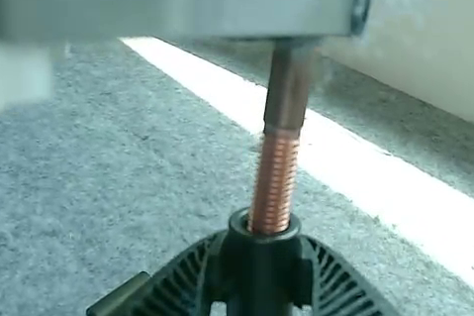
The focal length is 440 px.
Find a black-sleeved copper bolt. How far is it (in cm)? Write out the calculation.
Location: (288, 87)
Edges: (267, 233), (294, 45)
Apparent size = √((294 - 267)² + (233 - 45)²) = 190 px
Actual size ≈ 4.5 cm
Depth = focal length × actual size / apparent size = 440 × 4.5 / 190 = 10.4 cm
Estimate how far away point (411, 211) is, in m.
0.340
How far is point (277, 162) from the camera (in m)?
0.104
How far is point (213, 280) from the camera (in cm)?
10.8
